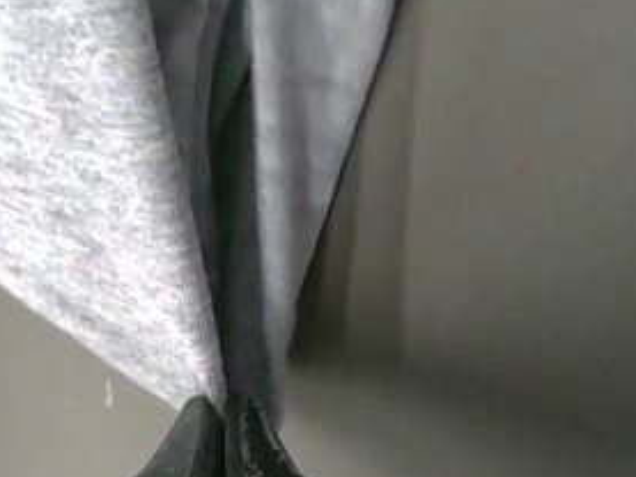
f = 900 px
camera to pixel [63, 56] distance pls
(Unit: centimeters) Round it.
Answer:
about 13 centimeters
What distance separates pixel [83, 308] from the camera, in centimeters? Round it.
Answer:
about 15 centimeters
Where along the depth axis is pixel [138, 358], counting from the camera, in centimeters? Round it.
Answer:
about 15 centimeters
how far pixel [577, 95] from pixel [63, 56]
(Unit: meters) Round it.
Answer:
about 0.07 meters
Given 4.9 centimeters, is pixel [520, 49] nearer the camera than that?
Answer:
no
